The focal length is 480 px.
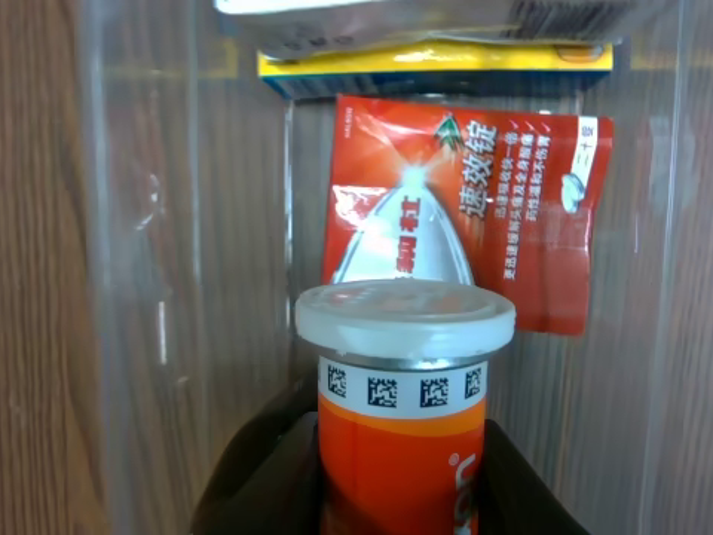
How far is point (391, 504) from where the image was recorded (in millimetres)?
73

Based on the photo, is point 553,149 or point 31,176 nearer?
point 553,149

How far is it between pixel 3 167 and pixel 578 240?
0.237 m

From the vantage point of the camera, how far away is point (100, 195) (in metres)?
0.213

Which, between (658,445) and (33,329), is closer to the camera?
(658,445)

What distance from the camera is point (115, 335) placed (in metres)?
0.220

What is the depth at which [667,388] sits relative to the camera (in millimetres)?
178

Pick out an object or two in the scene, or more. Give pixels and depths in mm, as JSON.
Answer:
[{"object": "white cap", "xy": [406, 321], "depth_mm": 70}, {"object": "container walls", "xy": [113, 223], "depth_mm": 214}, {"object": "red sachet", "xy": [523, 193], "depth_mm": 149}, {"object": "orange tube", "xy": [398, 445], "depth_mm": 72}]

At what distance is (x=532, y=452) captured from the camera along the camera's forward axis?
191 millimetres

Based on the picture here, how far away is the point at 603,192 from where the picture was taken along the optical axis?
0.572 ft

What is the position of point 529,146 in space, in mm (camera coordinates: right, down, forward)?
(53, -37, 145)

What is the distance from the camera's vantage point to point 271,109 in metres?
0.195

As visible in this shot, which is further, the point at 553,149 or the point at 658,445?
the point at 658,445

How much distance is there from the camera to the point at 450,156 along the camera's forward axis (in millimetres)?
150

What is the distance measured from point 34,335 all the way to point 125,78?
0.121 m

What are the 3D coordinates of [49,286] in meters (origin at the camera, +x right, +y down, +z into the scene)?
(-0.135, 0.008, 0.223)

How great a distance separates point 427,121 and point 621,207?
85mm

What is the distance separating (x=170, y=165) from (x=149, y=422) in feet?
0.372
